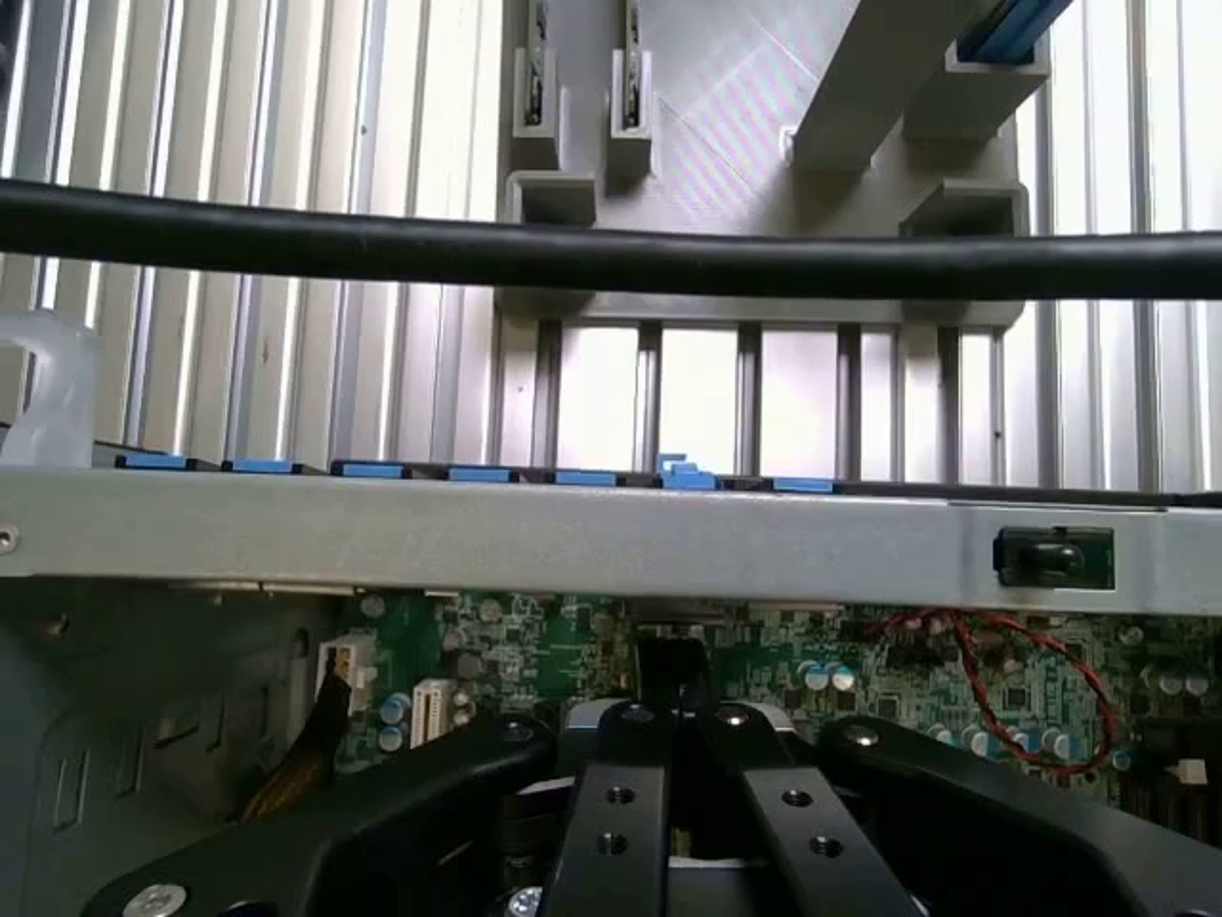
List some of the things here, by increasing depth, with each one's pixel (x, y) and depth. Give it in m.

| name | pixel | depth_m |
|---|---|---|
| translucent white plastic part | [58, 425] | 0.148 |
| black cable bundle | [308, 767] | 0.197 |
| white plastic connector | [352, 656] | 0.244 |
| white plastic connector | [432, 698] | 0.251 |
| green circuit board | [539, 656] | 0.266 |

